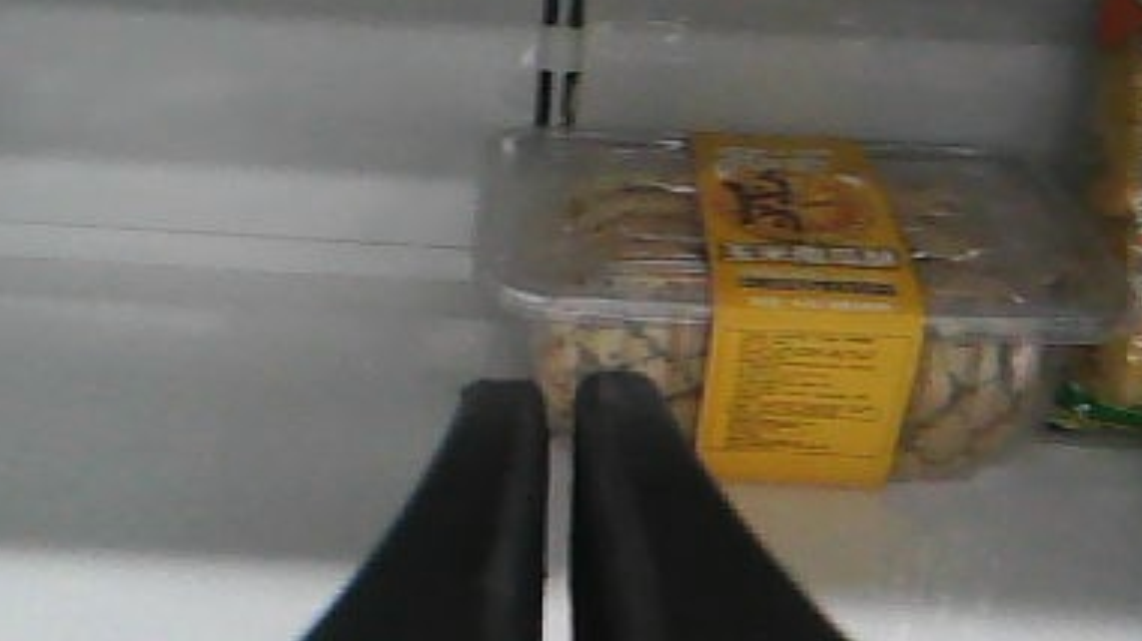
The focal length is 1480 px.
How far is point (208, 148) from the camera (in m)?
0.68
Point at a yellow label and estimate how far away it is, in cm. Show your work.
Position in the image: (813, 286)
Edge pixels: (715, 311), (921, 307)
Apparent size = √((921 - 715)² + (311 - 307)²) = 206 px
Physical size ≈ 7.2 cm
Distance from the camera = focal length × physical size / apparent size = 1480 × 7.2 / 206 = 51.7 cm
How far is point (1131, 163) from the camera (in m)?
0.59
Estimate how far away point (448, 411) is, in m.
0.61
